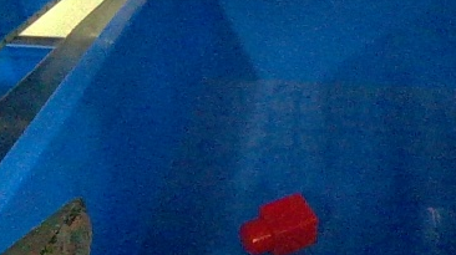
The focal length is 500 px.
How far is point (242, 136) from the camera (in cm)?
53.4
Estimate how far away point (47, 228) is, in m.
0.086
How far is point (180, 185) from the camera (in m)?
0.474
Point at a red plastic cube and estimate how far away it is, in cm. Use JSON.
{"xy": [280, 225], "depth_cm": 39.4}
